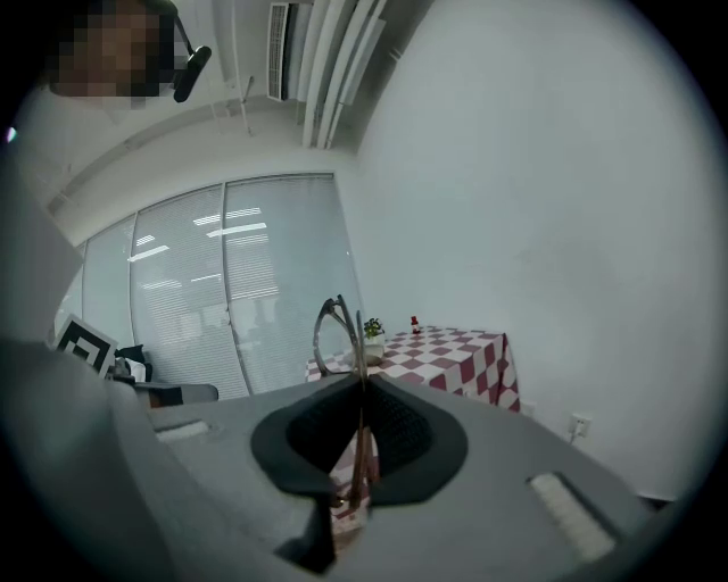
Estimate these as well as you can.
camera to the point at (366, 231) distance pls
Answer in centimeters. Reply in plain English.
Approximately 157.9 cm.
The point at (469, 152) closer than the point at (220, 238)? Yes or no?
yes
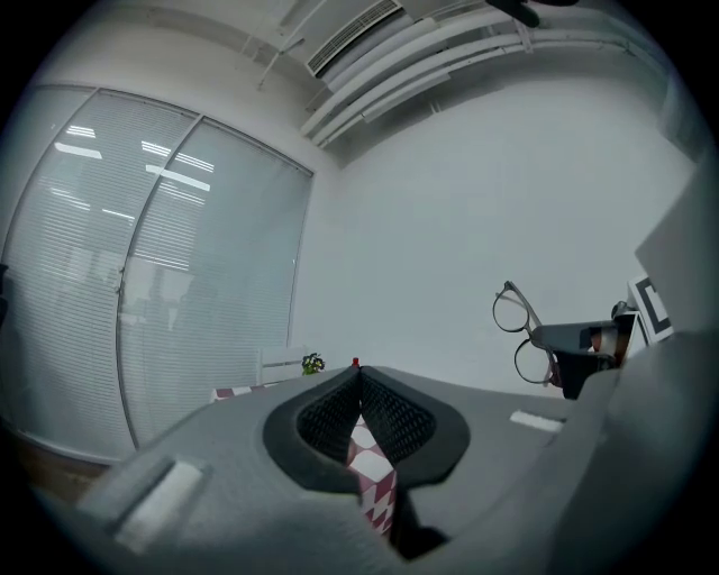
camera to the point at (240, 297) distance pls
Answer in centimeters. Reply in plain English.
Approximately 93.7 cm.
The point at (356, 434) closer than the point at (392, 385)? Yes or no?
no
